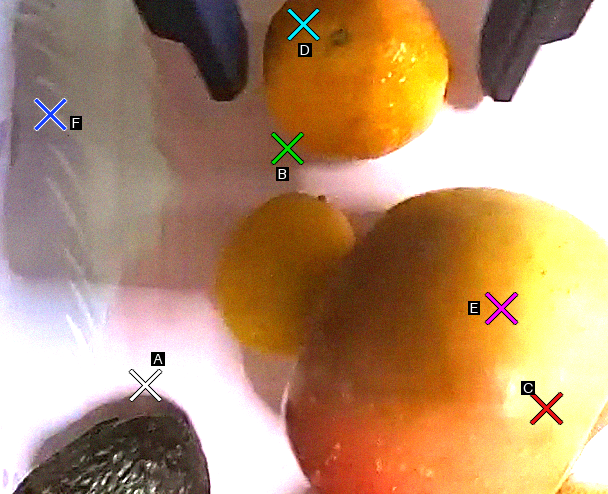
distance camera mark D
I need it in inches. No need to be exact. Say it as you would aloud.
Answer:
four inches
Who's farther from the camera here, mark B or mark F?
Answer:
mark F
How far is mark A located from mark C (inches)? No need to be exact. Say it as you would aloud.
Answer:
five inches
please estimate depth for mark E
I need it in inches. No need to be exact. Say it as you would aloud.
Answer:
three inches
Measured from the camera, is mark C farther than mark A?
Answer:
no
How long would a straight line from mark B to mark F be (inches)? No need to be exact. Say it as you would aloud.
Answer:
three inches
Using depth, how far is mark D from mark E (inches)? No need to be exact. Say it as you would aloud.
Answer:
three inches
